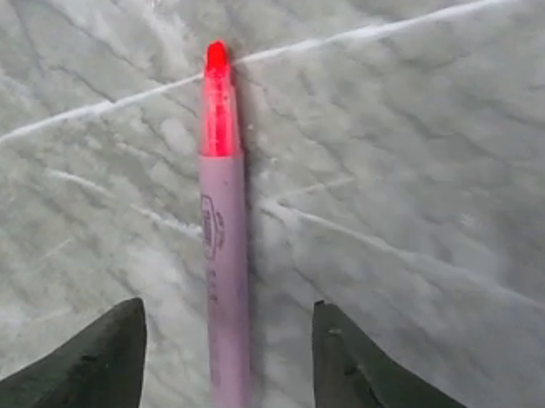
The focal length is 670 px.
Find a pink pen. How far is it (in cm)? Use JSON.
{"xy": [220, 154], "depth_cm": 15.7}
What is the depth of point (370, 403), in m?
0.088
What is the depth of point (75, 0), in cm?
15.9
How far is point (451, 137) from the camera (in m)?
0.152
